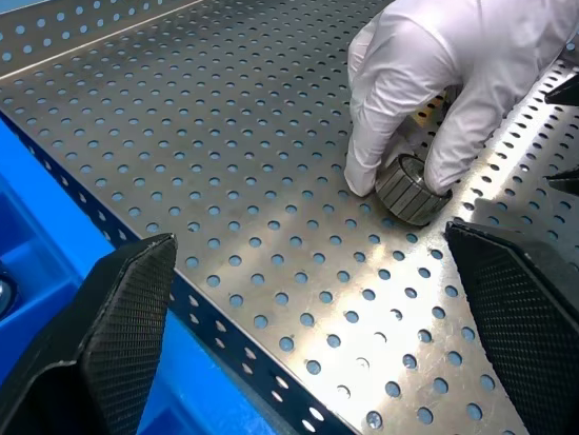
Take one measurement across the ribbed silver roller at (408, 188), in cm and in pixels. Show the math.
Actual size ≈ 4.1 cm
Edges: (387, 167), (435, 215)
Apparent size = sqrt((435 - 387)^2 + (215 - 167)^2) = 68 px
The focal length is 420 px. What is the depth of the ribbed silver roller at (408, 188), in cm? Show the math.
Distance from the camera = focal length * actual size / apparent size = 420 * 4.1 / 68 = 25.3 cm
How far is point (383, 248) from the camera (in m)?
0.245
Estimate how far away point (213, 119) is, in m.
0.309
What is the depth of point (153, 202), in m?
0.255
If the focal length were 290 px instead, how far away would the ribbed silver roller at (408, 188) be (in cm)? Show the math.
Distance from the camera = focal length * actual size / apparent size = 290 * 4.1 / 68 = 17.5 cm
